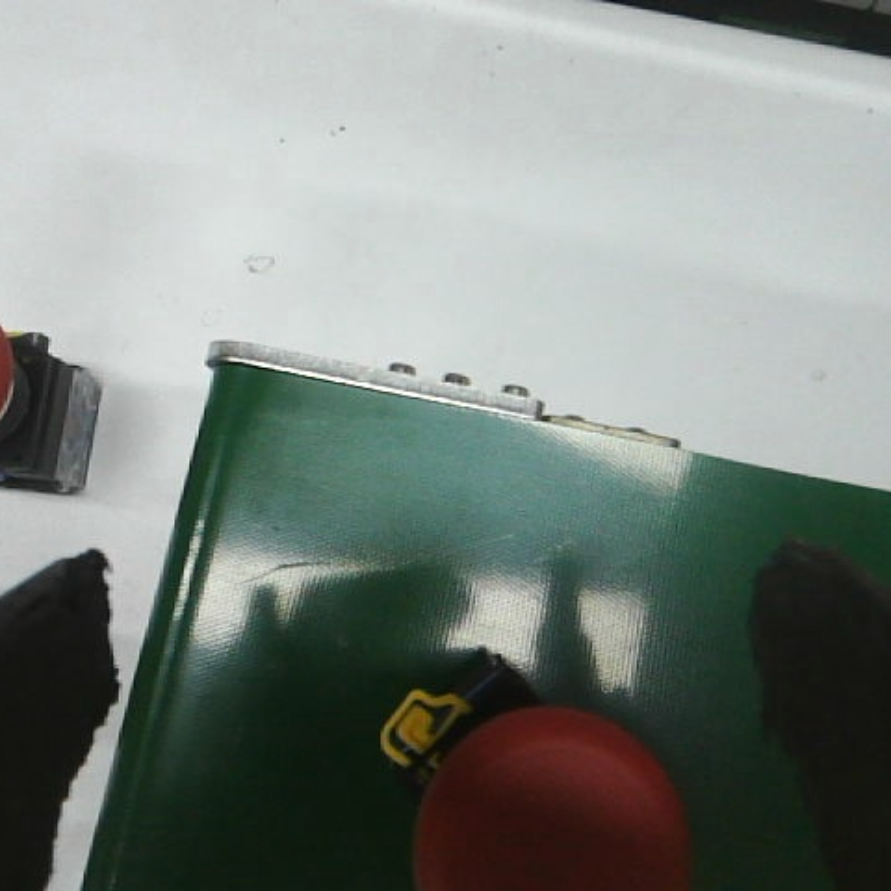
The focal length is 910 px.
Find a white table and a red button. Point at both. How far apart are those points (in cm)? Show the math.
White table: at (585, 206), depth ≈ 29.9 cm
Red button: at (552, 810), depth ≈ 14.4 cm
Gap in the image plane ≈ 13.2 cm
Depth gap = 29.9 − 14.4 = 15.5 cm
Distance = √(gap in the image plane² + depth gap²) = √(13.2² + 15.5²) = 20.4 cm
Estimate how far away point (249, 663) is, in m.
0.197
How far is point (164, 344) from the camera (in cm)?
28.3
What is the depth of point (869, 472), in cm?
28.1
